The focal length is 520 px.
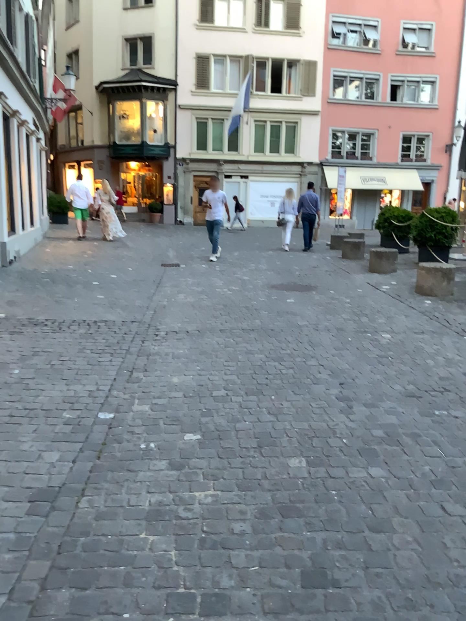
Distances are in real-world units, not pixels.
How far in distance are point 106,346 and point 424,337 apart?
2.97 meters

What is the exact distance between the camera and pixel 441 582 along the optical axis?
1.75 metres

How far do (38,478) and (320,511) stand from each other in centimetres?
128

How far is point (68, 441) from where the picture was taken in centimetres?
273

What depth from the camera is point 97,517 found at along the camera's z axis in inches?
82.6

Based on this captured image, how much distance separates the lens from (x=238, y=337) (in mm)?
4746

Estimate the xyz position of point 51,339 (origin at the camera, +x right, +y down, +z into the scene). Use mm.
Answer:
(-1584, 315, 4527)

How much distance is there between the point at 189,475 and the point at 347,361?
2087mm

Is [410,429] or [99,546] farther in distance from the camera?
[410,429]

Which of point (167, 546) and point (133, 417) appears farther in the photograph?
point (133, 417)

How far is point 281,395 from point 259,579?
5.56 feet

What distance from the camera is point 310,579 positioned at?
1.75 meters

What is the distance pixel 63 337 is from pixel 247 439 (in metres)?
2.46

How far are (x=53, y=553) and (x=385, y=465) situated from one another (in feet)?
5.04

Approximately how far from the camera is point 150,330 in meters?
4.92

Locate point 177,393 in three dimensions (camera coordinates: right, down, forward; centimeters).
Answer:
(-36, 59, 343)

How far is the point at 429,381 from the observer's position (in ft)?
12.3

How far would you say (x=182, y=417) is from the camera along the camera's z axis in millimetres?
3059

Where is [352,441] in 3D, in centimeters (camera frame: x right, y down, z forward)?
(64, 74, 276)

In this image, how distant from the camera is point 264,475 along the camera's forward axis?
2.40m
